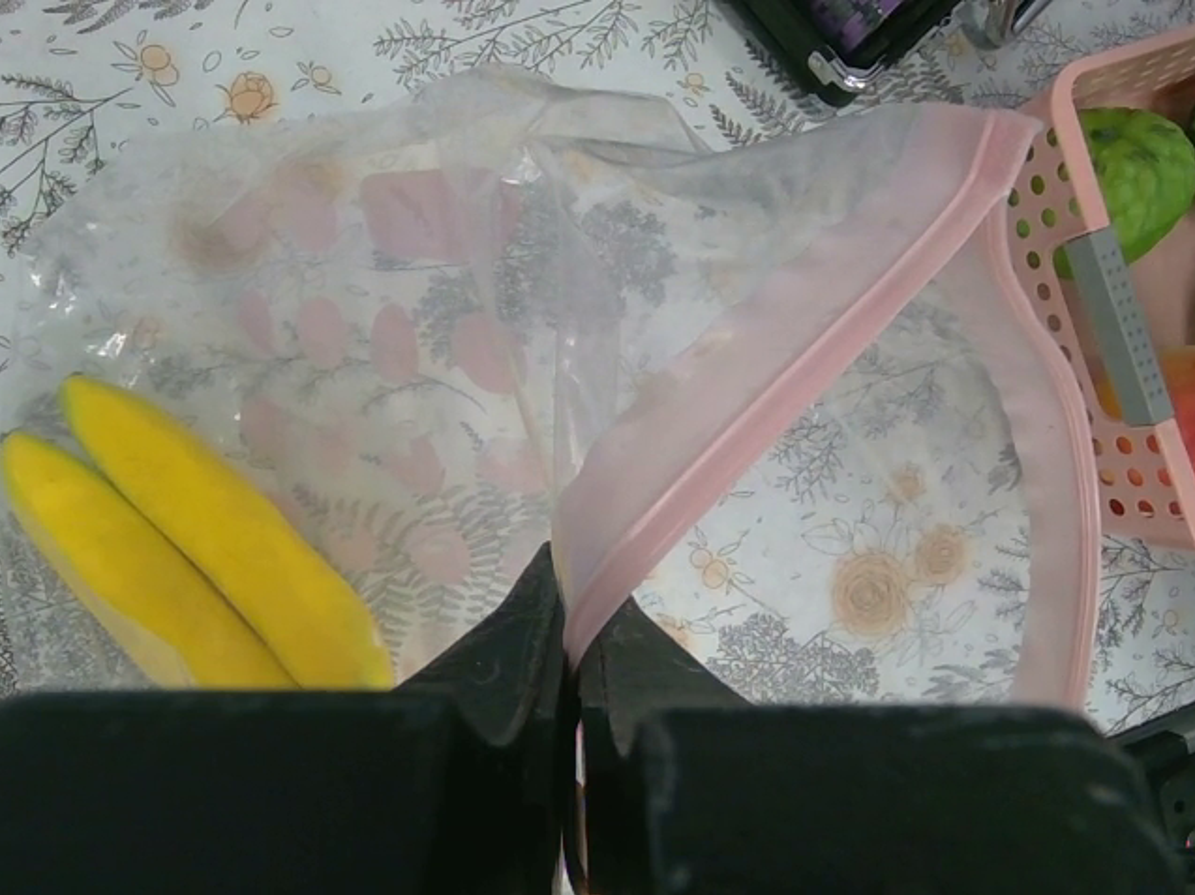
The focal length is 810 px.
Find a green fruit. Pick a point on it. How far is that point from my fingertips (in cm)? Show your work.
Where the fingertips would meet: pixel (573, 560), depth: about 14.9 cm
Green fruit: pixel (1141, 154), depth: about 32.7 cm
Forward = object depth - fingertip depth = 32.7 - 14.9 = 17.8 cm
Right of the fingertips: about 23.0 cm
Down from the fingertips: about -14.4 cm
Total distance = sqrt(forward^2 + right^2 + down^2) = sqrt(17.8^2 + 23.0^2 + (-14.4)^2) = 32.5 cm
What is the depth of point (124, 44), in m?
0.32
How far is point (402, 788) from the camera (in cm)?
3.3
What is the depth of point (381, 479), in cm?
33.3
